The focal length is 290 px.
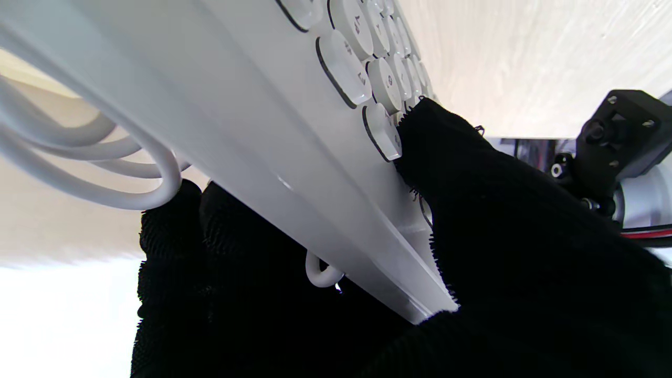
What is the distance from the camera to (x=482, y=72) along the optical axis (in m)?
0.498

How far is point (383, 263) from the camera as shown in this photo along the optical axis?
0.279 ft

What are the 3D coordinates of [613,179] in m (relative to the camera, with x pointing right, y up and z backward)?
(0.181, 0.007, -0.178)

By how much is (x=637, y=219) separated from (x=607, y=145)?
2.06 inches

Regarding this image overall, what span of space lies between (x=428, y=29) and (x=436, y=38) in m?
0.024

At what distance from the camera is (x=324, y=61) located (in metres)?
0.084

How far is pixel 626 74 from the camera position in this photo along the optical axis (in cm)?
42.6

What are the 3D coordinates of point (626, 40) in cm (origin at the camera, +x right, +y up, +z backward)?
(38.7, 19.3, -36.1)

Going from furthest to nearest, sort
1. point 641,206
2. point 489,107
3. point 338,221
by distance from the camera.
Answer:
point 489,107, point 641,206, point 338,221

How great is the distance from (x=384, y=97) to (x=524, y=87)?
1.850ft

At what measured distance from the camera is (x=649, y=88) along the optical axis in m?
0.451

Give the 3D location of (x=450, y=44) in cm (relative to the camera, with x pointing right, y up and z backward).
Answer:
(18.9, 22.3, -43.8)

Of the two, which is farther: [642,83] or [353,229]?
[642,83]

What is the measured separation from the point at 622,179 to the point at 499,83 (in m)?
0.416

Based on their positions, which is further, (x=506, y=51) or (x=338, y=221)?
(x=506, y=51)

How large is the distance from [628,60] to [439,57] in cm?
25.3

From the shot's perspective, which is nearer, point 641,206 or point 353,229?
point 353,229

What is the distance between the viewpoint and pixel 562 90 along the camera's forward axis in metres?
0.514

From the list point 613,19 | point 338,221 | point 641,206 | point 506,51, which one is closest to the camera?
point 338,221

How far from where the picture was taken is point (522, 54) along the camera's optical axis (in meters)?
0.432

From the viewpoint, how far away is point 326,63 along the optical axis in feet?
0.275

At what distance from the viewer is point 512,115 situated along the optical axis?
0.661m

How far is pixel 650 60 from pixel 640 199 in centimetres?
37.2
